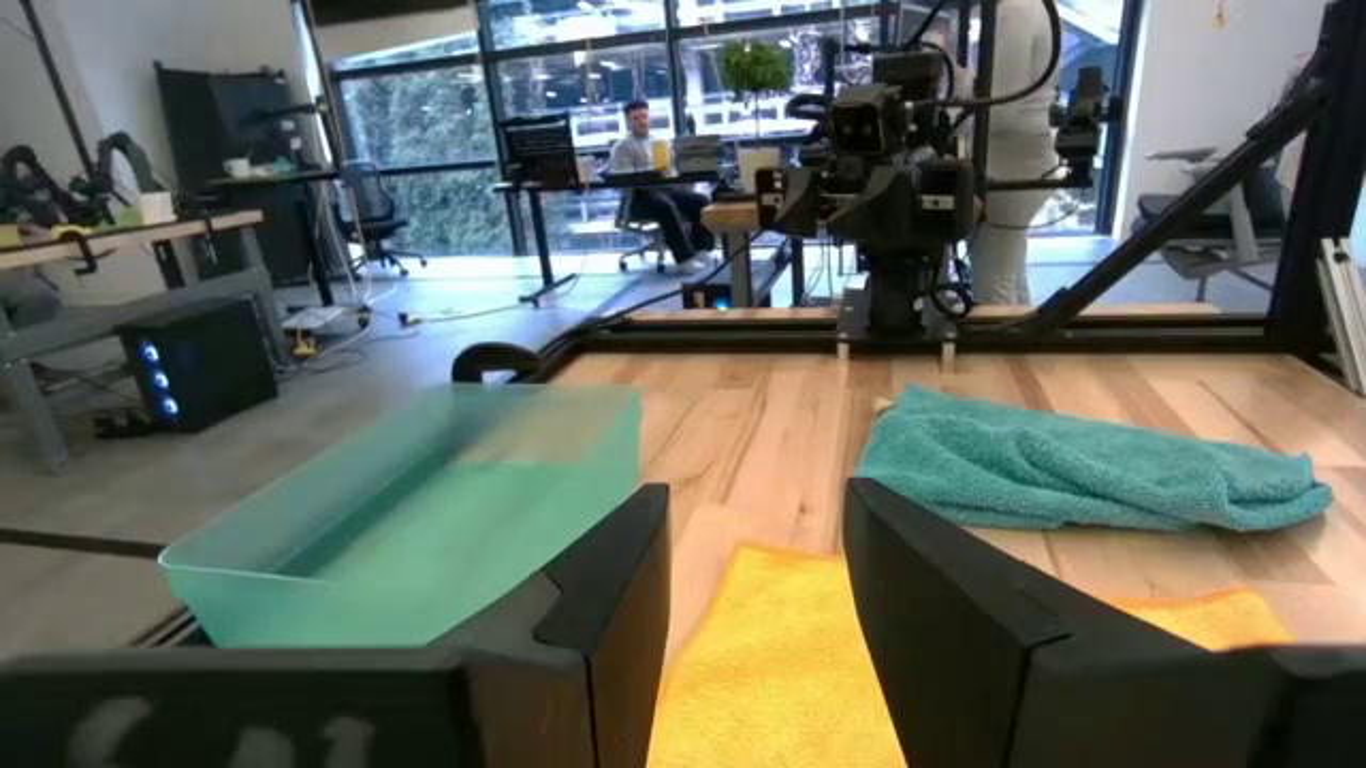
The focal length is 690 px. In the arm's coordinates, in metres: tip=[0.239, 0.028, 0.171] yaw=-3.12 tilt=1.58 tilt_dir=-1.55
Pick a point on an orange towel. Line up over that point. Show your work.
Orange towel: pixel (771, 700)
Going straight down, the gripper lands: below the picture
Gap right in the picture ~ 0.014 m
Gap up in the picture ~ 0.154 m
Picture right, in the arm's axes = (cos(yaw), sin(yaw)) = (cos(-3.12), sin(-3.12)) = (-1.000, -0.022)
Picture up, in the arm's axes = (-sin(yaw), cos(yaw)) = (0.022, -1.000)
Move = gap right * picture right + gap up * picture up = 0.014 * (-1.000, -0.022) + 0.154 * (0.022, -1.000) = (-0.011, -0.154) m
Goal = tip + move = (0.239, 0.028) + (-0.011, -0.154) = (0.228, -0.126) m
Length of the move = sqrt((-0.011)**2 + (-0.154)**2) = 0.154 m
Lined up to begin with (within 0.02 m)? 0.154 >= 0.02, so no
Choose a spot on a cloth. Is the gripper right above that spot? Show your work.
Cloth: pixel (1012, 468)
Going straight down, the gripper lands: below the picture
Gap right in the picture ~ 0.187 m
Gap up in the picture ~ 0.306 m
Picture right, in the arm's axes = (cos(yaw), sin(yaw)) = (cos(-3.12), sin(-3.12)) = (-1.000, -0.022)
Picture up, in the arm's axes = (-sin(yaw), cos(yaw)) = (0.022, -1.000)
Move = gap right * picture right + gap up * picture up = 0.187 * (-1.000, -0.022) + 0.306 * (0.022, -1.000) = (-0.180, -0.310) m
Goal = tip + move = (0.239, 0.028) + (-0.180, -0.310) = (0.059, -0.282) m
Length of the move = sqrt((-0.180)**2 + (-0.310)**2) = 0.358 m
Lined up (within 0.02 m)? 0.358 >= 0.02, so no
